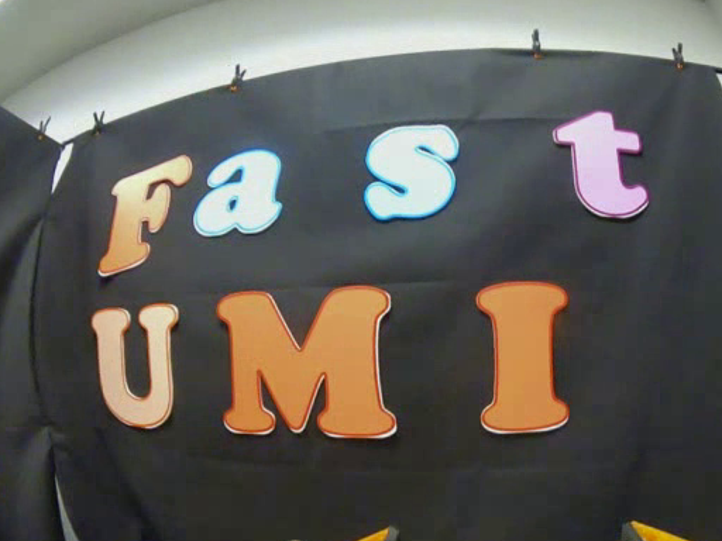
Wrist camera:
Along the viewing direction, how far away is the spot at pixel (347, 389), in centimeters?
around 82.3 cm

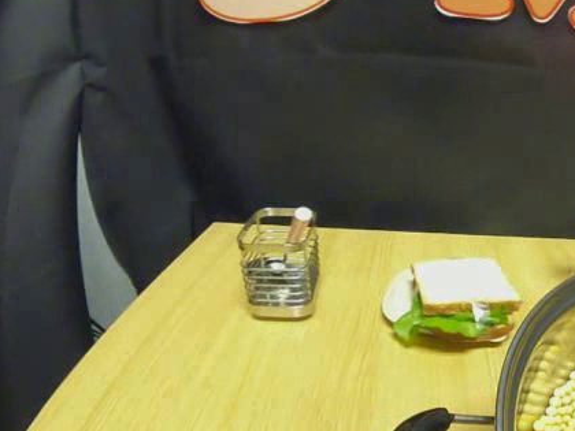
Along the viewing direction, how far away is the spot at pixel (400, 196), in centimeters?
around 70.5 cm

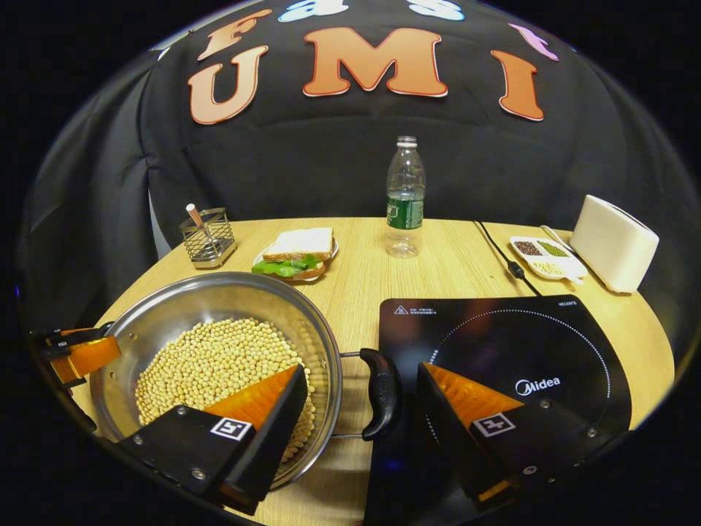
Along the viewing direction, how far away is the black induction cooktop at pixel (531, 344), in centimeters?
around 15.8 cm

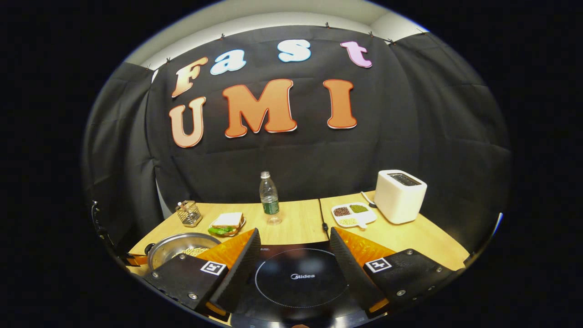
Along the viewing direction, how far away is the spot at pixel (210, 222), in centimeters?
around 55.8 cm

